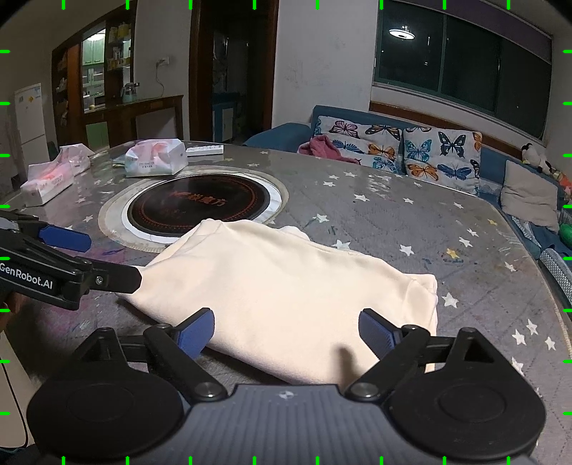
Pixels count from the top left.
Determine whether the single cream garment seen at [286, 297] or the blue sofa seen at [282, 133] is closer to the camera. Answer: The single cream garment.
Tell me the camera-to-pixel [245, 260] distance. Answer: 24.5cm.
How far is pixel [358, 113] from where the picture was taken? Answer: 169.3cm.
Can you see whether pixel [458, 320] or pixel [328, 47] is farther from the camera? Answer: Pixel [328, 47].
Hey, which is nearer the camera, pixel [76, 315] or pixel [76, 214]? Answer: Pixel [76, 315].
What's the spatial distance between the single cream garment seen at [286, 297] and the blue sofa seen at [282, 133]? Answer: 146.5cm.
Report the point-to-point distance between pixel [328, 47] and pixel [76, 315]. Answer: 216.3cm.
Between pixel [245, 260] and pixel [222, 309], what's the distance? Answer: 6.5cm.
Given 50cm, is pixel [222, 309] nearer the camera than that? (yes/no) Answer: Yes.
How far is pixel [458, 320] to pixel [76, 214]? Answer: 56.4cm.
